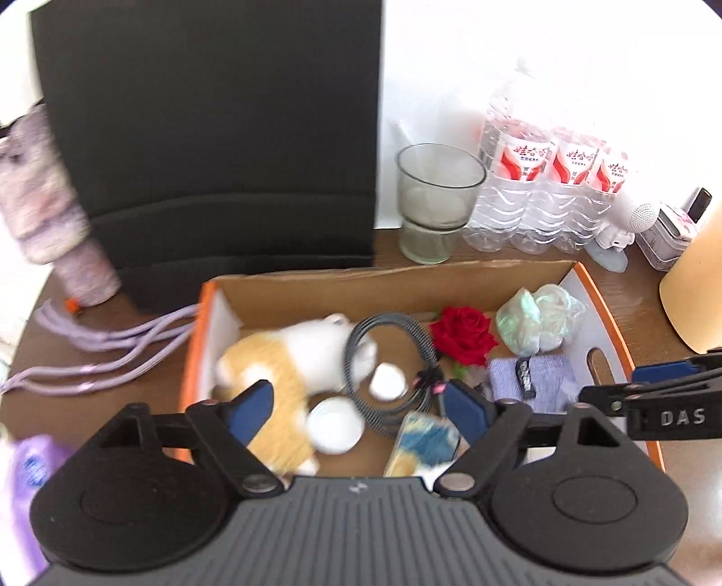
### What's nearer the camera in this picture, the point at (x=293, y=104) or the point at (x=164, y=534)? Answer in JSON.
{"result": "point at (x=164, y=534)"}

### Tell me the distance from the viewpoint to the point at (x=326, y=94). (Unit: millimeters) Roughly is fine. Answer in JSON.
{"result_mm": 167}

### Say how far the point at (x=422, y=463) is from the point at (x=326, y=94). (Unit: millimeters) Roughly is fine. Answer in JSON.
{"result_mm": 245}

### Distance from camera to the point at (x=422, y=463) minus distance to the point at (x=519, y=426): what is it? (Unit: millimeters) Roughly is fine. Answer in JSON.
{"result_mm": 133}

